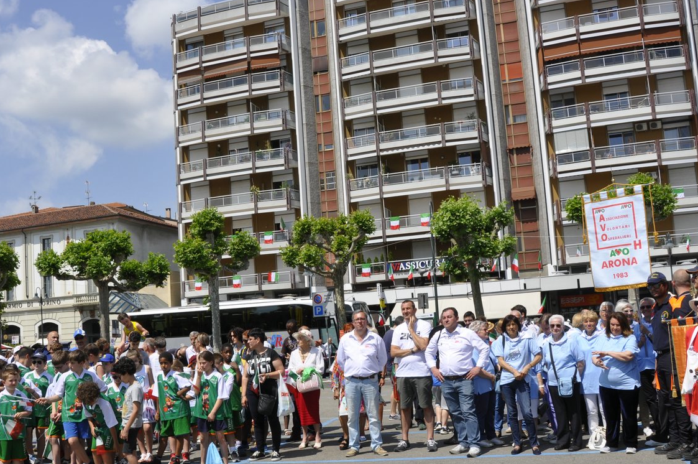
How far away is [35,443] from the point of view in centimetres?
1263

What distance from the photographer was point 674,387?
8.72 meters

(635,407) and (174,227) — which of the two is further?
(174,227)

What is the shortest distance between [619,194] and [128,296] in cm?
4848

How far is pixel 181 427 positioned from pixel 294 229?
27.2 m

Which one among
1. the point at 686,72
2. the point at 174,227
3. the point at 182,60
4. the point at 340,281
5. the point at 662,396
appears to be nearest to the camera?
the point at 662,396

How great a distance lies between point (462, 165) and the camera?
47019mm

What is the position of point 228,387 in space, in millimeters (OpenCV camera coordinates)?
(-1596, 2051, 9872)

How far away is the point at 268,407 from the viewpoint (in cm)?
1116

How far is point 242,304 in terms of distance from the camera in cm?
3890

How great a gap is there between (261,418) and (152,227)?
172 feet

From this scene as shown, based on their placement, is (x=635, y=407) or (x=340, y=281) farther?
(x=340, y=281)

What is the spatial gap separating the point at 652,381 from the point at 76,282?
171 feet

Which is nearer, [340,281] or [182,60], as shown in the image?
[340,281]

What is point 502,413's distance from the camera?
12.4m

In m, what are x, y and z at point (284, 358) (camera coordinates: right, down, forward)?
(-1.26, 2.49, 14.75)

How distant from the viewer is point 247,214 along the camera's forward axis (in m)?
50.3

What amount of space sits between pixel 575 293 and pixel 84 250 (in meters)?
27.9

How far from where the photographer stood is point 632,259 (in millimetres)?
13163

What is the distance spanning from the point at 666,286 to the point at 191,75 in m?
47.5

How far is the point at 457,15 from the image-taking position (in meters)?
47.6

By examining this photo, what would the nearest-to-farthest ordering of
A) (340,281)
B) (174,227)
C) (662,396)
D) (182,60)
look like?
(662,396), (340,281), (182,60), (174,227)

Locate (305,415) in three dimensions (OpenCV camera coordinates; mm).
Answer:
(-681, 2862, 11701)
